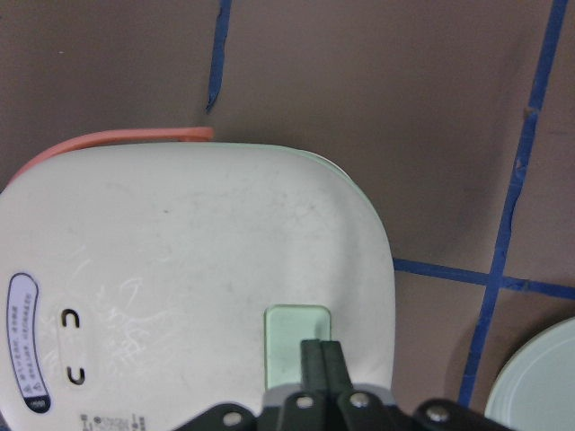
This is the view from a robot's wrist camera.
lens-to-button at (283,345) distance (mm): 159
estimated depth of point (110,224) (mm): 160
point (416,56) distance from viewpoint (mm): 312
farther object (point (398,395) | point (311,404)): point (398,395)
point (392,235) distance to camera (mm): 335
